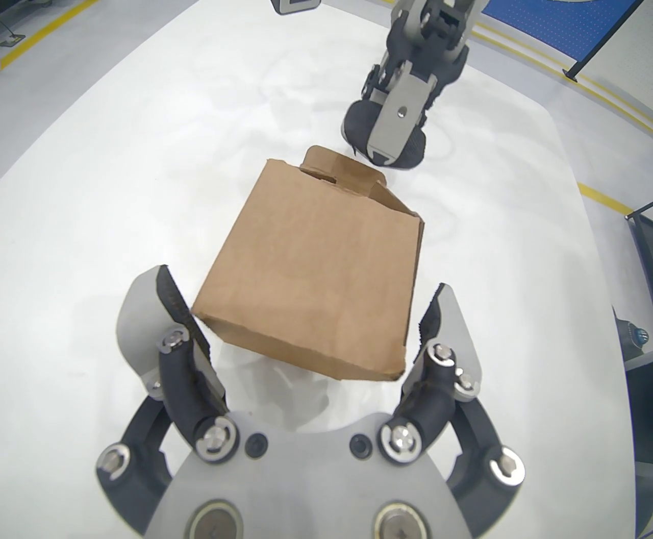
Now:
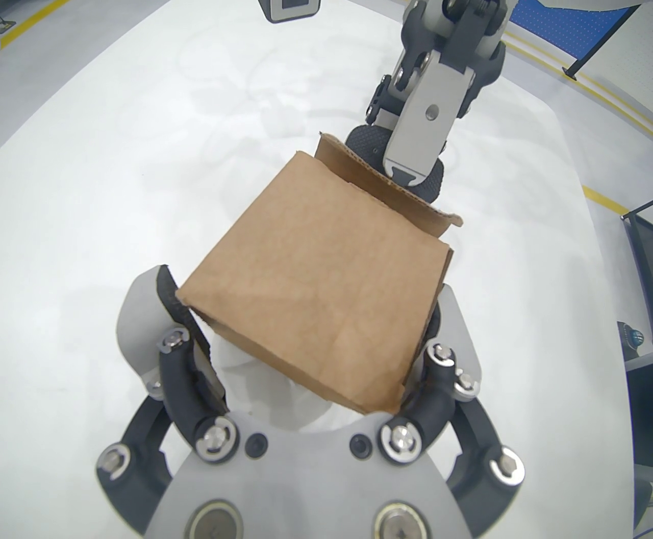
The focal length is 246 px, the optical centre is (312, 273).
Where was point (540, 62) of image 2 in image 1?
[539, 65]
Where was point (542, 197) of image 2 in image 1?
[540, 199]
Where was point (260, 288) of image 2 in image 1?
[261, 289]
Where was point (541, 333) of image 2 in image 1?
[540, 333]
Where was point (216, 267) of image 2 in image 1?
[220, 270]
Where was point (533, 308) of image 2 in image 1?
[532, 308]
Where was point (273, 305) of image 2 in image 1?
[273, 305]
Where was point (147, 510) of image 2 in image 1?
on the gripper
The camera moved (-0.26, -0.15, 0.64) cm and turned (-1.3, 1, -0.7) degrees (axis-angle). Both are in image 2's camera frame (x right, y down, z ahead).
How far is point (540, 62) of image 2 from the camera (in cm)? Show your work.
Match in image 1: (539, 65)
Lens distortion: too large to triangulate
Depth by eye ≈ 190.0 cm
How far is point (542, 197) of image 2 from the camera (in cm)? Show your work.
Match in image 1: (540, 199)
Lens distortion: too large to triangulate
Depth by eye ≈ 28.1 cm
